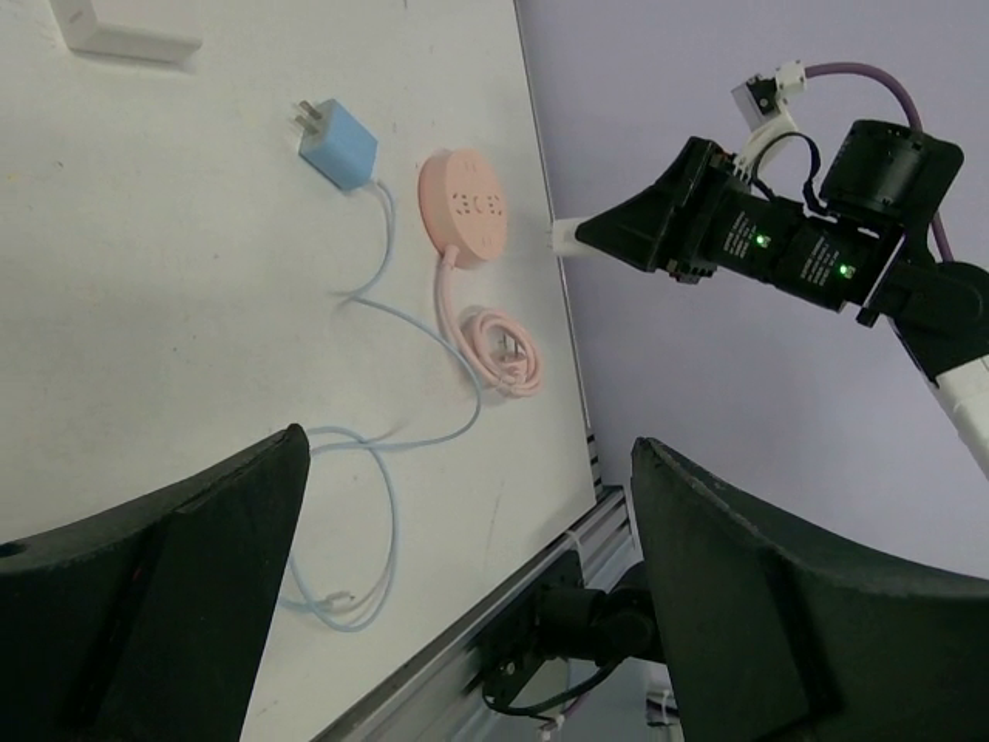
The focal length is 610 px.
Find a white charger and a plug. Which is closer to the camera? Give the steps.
White charger: at (146, 30), depth ≈ 28.7 cm
Plug: at (337, 146), depth ≈ 39.2 cm
Compare the depths: 28.7 < 39.2
Closer: white charger
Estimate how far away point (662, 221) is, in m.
0.451
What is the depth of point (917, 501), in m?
0.661
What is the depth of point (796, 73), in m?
0.415
